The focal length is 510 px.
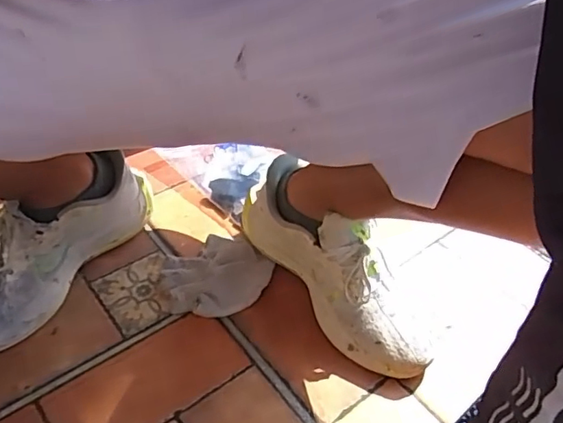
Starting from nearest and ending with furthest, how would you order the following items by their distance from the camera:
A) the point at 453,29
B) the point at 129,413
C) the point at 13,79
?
the point at 453,29
the point at 13,79
the point at 129,413

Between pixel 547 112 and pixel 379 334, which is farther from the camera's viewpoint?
pixel 379 334

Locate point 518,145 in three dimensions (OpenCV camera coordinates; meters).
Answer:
(0.115, -0.032, 0.247)

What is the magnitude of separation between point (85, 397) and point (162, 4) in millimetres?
383

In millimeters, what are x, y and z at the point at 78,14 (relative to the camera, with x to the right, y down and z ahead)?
(-122, -119, 308)

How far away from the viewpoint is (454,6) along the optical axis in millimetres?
247

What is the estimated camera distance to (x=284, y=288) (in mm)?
610

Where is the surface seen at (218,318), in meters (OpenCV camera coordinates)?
(-0.071, 0.121, 0.578)

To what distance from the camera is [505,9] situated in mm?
230

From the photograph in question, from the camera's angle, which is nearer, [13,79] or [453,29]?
[453,29]

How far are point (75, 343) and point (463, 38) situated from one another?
0.485 metres

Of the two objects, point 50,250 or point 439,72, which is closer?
point 439,72

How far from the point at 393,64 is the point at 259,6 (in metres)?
0.088

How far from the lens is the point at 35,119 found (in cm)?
35.9

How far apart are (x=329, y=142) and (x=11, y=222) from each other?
34.9 centimetres

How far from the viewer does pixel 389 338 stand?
52.2 centimetres

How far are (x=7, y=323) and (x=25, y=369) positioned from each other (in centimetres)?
5.2

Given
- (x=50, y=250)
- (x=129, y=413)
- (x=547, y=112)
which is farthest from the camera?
(x=50, y=250)

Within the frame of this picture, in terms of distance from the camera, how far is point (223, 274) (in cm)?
60.6

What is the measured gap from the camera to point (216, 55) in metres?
0.326

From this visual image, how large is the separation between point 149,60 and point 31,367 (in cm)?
35.8

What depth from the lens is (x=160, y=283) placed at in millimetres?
602

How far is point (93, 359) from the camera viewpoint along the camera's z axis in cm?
53.5
